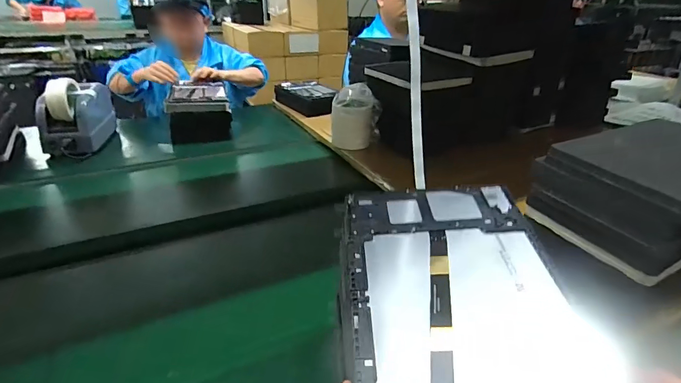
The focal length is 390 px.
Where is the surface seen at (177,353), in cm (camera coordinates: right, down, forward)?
(-18.8, 18.7, 44.4)

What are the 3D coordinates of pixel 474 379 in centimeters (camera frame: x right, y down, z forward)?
(7.8, 10.9, 22.4)

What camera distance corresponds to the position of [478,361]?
0.761 feet

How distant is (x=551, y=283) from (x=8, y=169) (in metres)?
1.120

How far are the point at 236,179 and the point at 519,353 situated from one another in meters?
0.913

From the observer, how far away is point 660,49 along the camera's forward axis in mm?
1508

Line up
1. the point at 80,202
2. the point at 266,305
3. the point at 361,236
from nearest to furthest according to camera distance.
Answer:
the point at 361,236
the point at 266,305
the point at 80,202

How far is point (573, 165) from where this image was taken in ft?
1.404

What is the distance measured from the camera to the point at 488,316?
0.256 metres

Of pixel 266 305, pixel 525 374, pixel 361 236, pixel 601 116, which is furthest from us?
pixel 601 116

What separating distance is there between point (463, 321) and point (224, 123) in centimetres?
91.0

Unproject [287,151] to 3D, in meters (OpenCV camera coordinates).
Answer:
(-0.146, -0.112, 1.064)

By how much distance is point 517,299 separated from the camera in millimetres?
264

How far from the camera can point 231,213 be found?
699 mm

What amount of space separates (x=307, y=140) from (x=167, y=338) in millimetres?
716

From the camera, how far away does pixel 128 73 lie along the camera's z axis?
1.180 metres

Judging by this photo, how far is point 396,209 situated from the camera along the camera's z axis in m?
0.451

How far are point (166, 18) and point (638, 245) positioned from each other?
130.6cm

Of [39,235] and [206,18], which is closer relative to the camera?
[39,235]

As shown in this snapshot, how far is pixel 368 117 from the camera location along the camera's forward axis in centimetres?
90.1

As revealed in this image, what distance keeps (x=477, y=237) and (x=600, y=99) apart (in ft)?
3.238

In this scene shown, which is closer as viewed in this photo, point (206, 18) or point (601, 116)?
point (601, 116)

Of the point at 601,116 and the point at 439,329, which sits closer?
the point at 439,329
